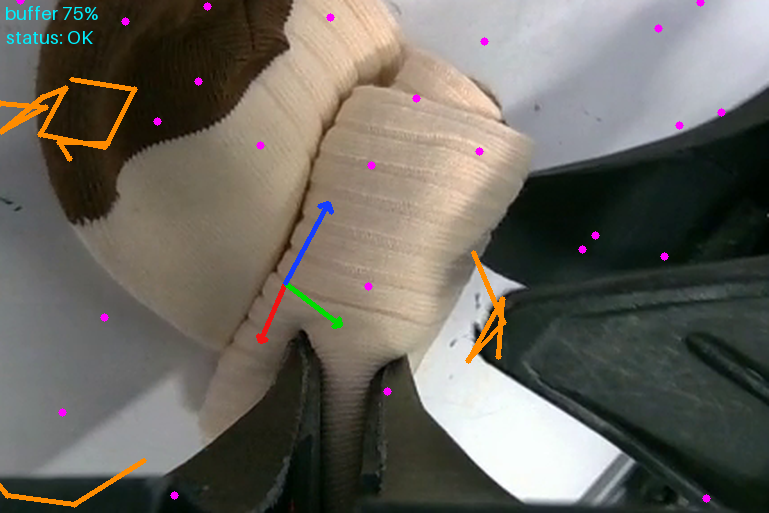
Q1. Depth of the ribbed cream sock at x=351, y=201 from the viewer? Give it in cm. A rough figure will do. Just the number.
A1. 13

